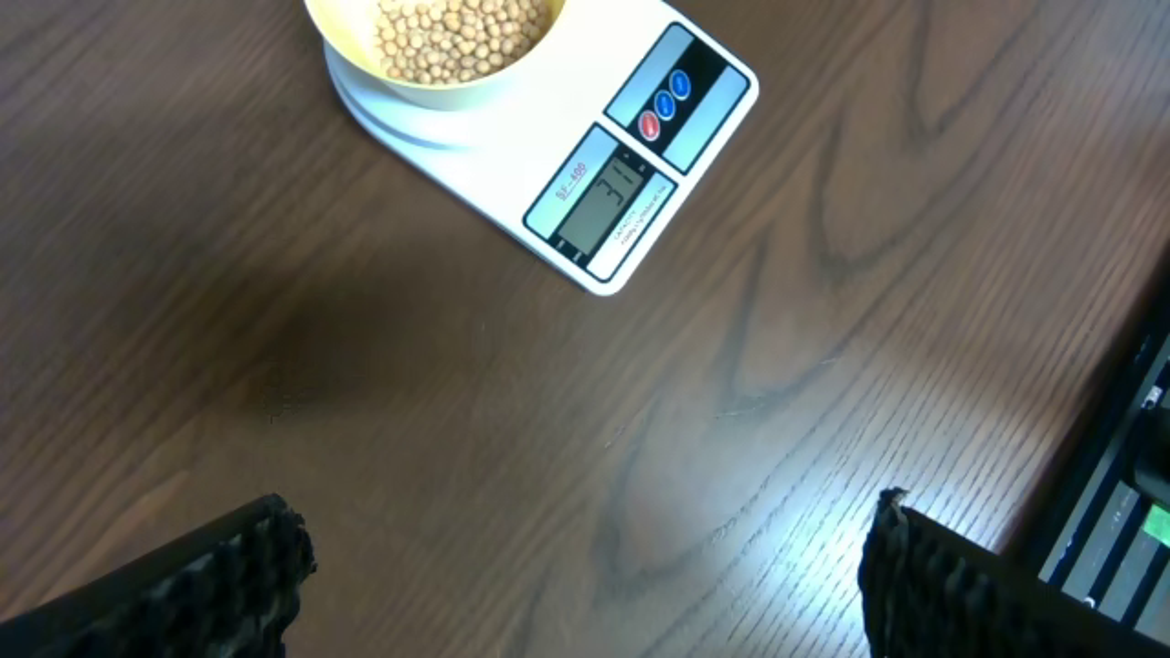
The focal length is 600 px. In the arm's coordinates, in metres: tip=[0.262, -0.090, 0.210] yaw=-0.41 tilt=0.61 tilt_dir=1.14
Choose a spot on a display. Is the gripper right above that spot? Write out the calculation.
Display: pixel (607, 198)
Where the gripper would land: (579, 457)
Gap right in the picture ~ 0.013 m
Gap up in the picture ~ 0.134 m
Picture right, in the arm's axes = (cos(yaw), sin(yaw)) = (cos(-0.41), sin(-0.41)) = (0.917, -0.399)
Picture up, in the arm's axes = (-sin(yaw), cos(yaw)) = (0.399, 0.917)
Move = gap right * picture right + gap up * picture up = 0.013 * (0.917, -0.399) + 0.134 * (0.399, 0.917) = (0.065, 0.118) m
Goal = tip + move = (0.262, -0.090) + (0.065, 0.118) = (0.327, 0.028) m
Length of the move = sqrt(0.065**2 + 0.118**2) = 0.135 m
Lined up (within 0.02 m)? 0.135 >= 0.02, so no
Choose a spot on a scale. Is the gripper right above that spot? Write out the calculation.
Scale: pixel (578, 156)
Where the gripper would land: (579, 457)
Gap right in the picture ~ -0.003 m
Gap up in the picture ~ 0.156 m
Picture right, in the arm's axes = (cos(yaw), sin(yaw)) = (cos(-0.41), sin(-0.41)) = (0.917, -0.399)
Picture up, in the arm's axes = (-sin(yaw), cos(yaw)) = (0.399, 0.917)
Move = gap right * picture right + gap up * picture up = -0.003 * (0.917, -0.399) + 0.156 * (0.399, 0.917) = (0.059, 0.144) m
Goal = tip + move = (0.262, -0.090) + (0.059, 0.144) = (0.321, 0.054) m
Length of the move = sqrt(0.059**2 + 0.144**2) = 0.156 m
Lined up (within 0.02 m)? 0.156 >= 0.02, so no
